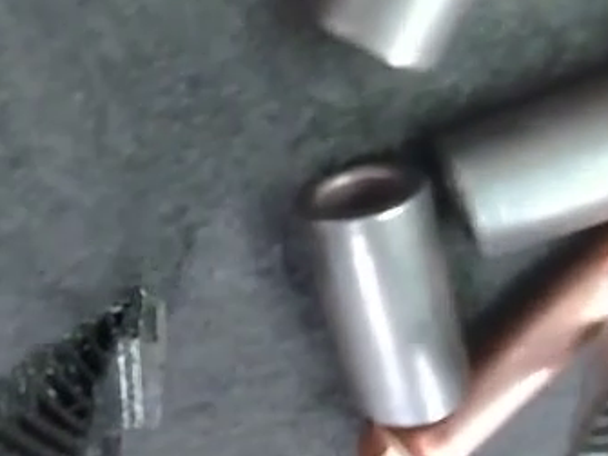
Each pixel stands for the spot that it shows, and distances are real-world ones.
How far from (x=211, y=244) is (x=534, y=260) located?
0.060m

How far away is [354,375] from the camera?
14.8 cm

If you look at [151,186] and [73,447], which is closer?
[73,447]

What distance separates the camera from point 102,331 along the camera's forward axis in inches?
4.67

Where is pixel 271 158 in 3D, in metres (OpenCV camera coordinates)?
(-0.006, -0.012, 0.141)

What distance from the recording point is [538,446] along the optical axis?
0.596ft

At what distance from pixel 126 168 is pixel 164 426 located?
55mm

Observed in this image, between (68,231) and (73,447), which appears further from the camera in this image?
(68,231)

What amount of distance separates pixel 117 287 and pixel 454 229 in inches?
2.43

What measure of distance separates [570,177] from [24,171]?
87mm

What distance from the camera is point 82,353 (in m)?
0.114

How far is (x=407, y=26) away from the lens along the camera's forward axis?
0.116 meters

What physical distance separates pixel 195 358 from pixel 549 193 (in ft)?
0.227

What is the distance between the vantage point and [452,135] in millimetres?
139

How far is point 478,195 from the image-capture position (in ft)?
0.439

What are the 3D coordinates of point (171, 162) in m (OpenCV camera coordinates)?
(-0.022, -0.011, 0.137)

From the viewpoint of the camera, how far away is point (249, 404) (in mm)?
163

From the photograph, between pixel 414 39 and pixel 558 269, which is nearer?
pixel 414 39

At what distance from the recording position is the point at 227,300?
0.498ft

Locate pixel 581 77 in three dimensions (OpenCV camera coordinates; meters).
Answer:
(0.046, -0.025, 0.144)

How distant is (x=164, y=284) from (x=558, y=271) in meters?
0.073
